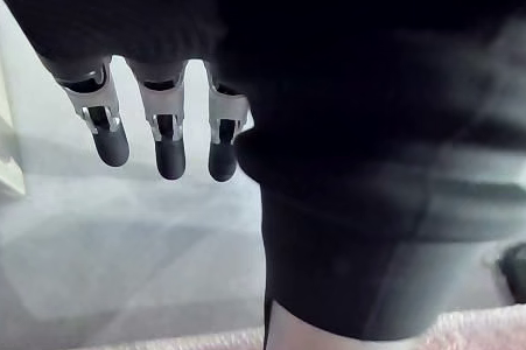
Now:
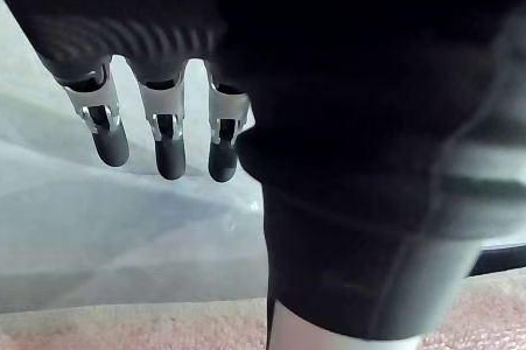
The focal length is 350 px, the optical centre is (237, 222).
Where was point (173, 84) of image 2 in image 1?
on the gripper
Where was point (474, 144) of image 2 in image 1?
on the gripper
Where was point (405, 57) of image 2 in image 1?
on the gripper
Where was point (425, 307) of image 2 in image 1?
on the gripper
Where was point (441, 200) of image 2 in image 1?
on the gripper
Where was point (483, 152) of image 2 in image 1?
on the gripper
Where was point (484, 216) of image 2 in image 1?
on the gripper
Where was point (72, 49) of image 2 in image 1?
on the gripper
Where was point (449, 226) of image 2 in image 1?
on the gripper
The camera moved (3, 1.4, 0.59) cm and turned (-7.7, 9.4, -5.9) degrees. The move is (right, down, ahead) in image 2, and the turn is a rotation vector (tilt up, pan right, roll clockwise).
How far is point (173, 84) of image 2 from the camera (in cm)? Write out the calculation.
Match in image 1: it moves with the camera, so can't triangulate
Depth by eye ≈ 11.3 cm
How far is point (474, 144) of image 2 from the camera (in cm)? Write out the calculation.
Match in image 1: it moves with the camera, so can't triangulate
Depth by eye ≈ 5.0 cm
